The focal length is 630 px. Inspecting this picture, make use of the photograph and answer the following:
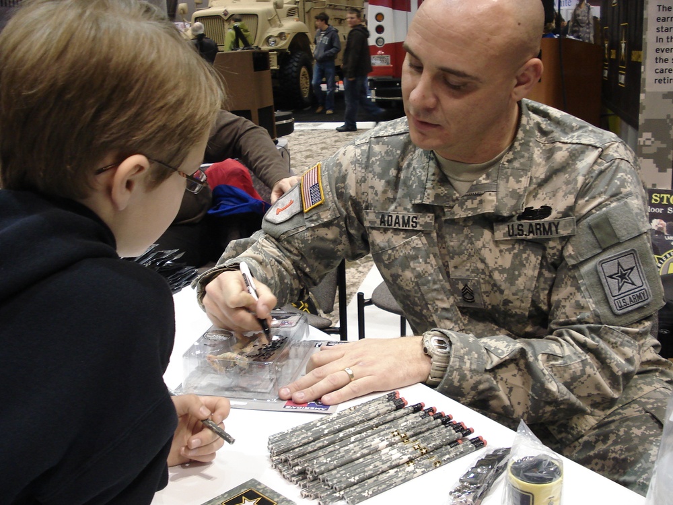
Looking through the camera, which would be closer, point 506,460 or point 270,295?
point 506,460

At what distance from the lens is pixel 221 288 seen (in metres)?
1.45

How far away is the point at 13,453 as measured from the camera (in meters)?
0.60

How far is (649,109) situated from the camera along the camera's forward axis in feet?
10.3

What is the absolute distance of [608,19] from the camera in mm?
5066

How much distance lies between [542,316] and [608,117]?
4.46 m

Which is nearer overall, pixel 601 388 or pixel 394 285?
pixel 601 388

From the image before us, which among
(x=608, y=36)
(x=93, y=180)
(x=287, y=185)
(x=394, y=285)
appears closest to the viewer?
(x=93, y=180)

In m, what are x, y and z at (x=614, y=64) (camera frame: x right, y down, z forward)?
(2.10, -1.41, 4.73)

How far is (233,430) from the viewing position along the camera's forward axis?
115 cm

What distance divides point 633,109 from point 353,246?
3.14 metres

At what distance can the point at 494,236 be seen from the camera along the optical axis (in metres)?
1.51

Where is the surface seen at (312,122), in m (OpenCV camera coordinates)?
(-0.34, -1.87, 9.05)

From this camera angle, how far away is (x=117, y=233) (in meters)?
0.81

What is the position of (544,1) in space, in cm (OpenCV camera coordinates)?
(129, -156, 388)

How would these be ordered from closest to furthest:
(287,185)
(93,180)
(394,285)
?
(93,180) → (394,285) → (287,185)

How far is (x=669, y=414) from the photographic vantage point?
84 cm

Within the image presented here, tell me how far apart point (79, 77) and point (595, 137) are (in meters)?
1.22

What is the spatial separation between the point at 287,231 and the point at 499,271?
58cm

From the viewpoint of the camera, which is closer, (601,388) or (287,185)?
(601,388)

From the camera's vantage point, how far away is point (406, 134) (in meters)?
1.69

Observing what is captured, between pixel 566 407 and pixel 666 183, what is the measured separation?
7.80ft

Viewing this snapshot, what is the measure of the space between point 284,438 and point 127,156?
0.58 m
